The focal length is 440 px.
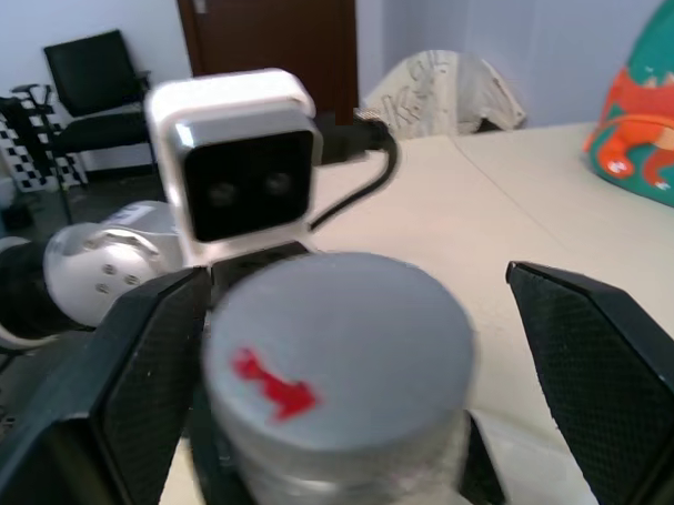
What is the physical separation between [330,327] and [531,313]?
0.04 metres

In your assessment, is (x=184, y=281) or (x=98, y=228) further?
(x=98, y=228)

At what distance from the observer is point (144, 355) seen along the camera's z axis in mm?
65

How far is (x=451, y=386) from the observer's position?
69mm

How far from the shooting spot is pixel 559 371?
81 millimetres

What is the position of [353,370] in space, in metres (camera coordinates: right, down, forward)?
(0.003, 0.018, 0.069)

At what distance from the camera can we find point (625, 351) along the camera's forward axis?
0.211 feet

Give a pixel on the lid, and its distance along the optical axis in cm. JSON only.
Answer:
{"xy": [338, 343], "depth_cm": 7.3}

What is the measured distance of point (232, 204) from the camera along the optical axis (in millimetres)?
141

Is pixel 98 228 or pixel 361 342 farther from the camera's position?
pixel 98 228

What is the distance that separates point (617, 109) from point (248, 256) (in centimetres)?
58.0

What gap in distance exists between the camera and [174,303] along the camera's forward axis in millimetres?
76

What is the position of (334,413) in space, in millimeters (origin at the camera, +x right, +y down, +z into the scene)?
(0, 23, 63)

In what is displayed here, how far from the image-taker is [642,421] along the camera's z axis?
0.06 meters

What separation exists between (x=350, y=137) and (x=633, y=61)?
562 mm

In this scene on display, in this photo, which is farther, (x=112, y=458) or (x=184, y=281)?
(x=184, y=281)

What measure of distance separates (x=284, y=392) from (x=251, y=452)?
1.1 centimetres

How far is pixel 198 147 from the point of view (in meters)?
0.12
